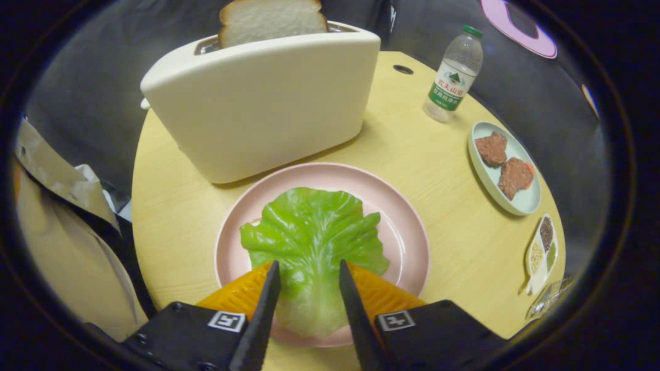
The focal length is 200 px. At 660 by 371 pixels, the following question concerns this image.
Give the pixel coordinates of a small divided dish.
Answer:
(541,251)

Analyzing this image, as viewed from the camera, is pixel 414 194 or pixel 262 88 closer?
pixel 262 88

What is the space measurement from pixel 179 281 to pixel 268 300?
16.6cm

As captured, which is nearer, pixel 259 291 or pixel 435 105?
pixel 259 291

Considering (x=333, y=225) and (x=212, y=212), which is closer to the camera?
(x=333, y=225)

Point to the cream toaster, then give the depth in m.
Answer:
(268, 108), 0.146 m

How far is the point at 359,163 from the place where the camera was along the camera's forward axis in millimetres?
254

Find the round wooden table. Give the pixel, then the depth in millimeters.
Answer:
(448, 158), 273 millimeters

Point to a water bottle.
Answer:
(454, 74)

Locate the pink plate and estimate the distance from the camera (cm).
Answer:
(404,226), 19.2 cm

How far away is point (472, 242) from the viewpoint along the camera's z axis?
0.208m

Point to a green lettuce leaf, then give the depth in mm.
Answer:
(311,233), 164 mm

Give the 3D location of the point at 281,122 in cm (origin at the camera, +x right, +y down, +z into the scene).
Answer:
(-4.2, -6.4, 17.0)

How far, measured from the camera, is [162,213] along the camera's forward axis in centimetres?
19.8

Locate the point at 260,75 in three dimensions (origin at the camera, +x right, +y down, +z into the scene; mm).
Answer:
(-46, -87, 114)

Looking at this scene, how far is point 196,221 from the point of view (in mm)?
200

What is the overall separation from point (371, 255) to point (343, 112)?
160 millimetres

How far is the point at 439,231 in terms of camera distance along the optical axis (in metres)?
0.215

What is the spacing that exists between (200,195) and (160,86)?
0.173 metres

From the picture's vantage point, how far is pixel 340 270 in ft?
0.439

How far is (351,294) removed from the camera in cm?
9.6

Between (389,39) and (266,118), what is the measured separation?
0.736 m

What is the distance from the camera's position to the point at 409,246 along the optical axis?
184mm
